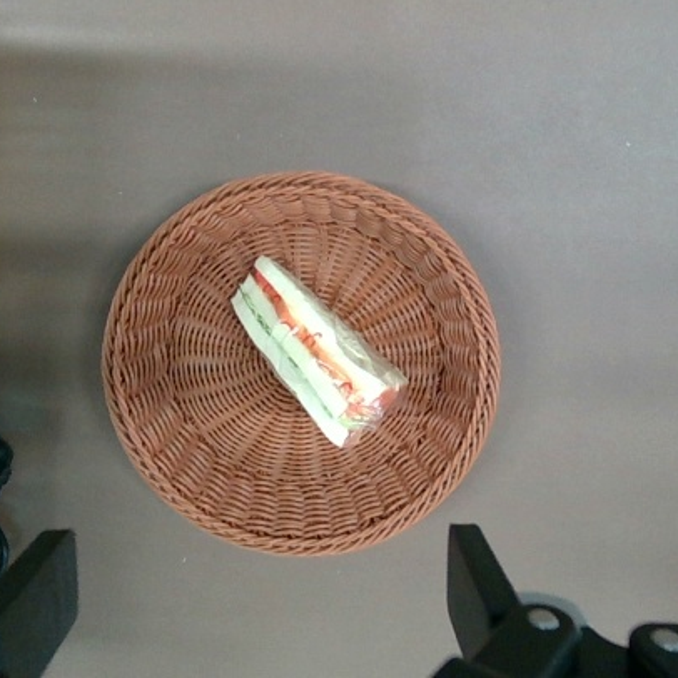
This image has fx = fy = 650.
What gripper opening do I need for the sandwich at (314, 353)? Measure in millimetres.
~61 millimetres.
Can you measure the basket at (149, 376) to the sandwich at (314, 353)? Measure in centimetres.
~15.5 centimetres.
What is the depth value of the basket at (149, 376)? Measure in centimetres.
~50.5 centimetres.
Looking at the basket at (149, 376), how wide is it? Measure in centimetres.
~29.3 centimetres.
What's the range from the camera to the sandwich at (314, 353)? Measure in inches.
~17.0 inches.
